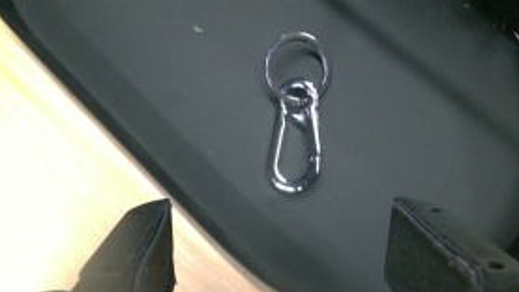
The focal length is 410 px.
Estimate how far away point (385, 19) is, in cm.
18.1
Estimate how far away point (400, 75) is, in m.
0.179
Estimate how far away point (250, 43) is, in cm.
18.6
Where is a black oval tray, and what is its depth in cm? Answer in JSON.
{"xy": [465, 111], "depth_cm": 17.5}
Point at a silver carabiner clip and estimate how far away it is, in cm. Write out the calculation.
Location: (298, 96)
Edge pixels: (297, 32), (297, 191)
Size in pixels = 191 - 32 = 159 px
True size ~ 7.3 cm
Depth = focal length * true size / size in pixels = 410 * 7.3 / 159 = 18.8 cm
